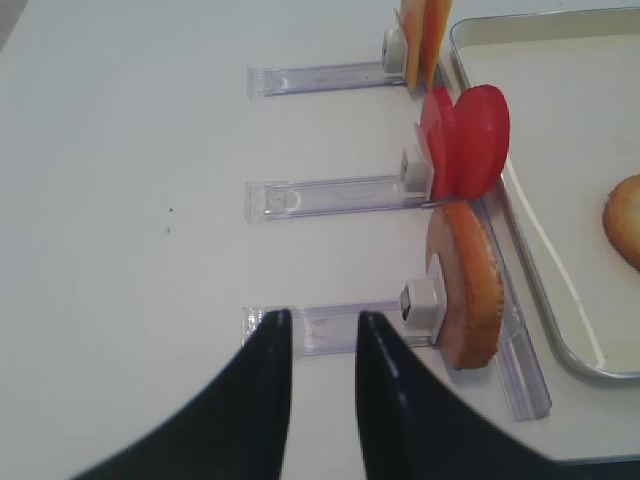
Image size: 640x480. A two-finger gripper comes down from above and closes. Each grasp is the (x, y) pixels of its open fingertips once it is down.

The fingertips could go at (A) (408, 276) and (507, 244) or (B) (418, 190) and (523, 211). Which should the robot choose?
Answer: A

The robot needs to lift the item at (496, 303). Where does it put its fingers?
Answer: [[416, 276], [513, 273]]

